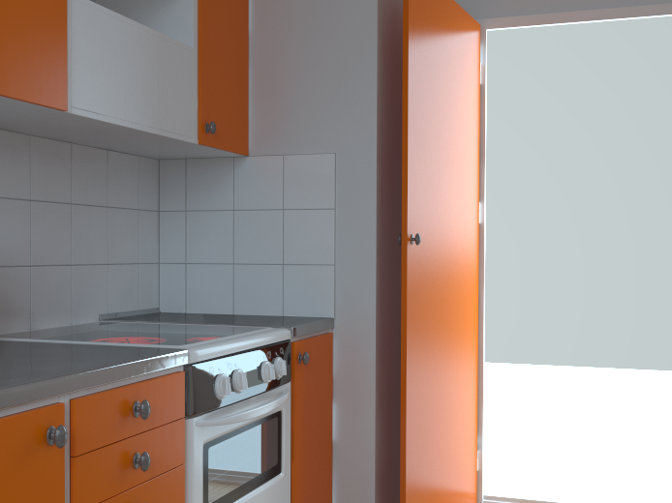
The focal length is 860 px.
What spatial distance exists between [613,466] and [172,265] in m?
6.85

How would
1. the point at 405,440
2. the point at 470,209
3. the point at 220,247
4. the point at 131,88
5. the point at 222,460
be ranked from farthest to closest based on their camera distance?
the point at 470,209 > the point at 220,247 > the point at 405,440 > the point at 131,88 > the point at 222,460

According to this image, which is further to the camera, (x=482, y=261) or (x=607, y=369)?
(x=607, y=369)

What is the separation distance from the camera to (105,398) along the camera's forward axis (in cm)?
164

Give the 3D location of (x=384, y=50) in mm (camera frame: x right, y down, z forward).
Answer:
(164, -676, 2902)

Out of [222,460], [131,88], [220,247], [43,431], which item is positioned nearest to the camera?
[43,431]

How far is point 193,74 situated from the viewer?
2618 mm

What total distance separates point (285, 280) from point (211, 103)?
639 mm

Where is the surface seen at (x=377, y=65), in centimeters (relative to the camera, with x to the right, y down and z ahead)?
(13, -61, 282)

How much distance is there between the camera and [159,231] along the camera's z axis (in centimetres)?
309

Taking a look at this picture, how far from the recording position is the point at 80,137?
251 centimetres

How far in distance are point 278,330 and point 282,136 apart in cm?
78

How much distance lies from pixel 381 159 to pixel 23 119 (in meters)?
1.18

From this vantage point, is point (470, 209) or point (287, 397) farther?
point (470, 209)

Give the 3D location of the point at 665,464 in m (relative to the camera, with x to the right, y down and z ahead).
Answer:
(3.37, 2.18, 8.70)

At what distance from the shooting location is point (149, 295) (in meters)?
3.03

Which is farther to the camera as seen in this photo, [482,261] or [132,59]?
[482,261]

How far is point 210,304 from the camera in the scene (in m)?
3.02

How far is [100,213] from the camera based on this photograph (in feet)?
9.04

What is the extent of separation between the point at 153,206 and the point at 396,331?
3.19ft

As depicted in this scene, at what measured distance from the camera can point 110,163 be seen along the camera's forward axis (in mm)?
2812

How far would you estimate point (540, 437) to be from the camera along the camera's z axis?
32.7ft

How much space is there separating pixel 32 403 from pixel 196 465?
0.60m
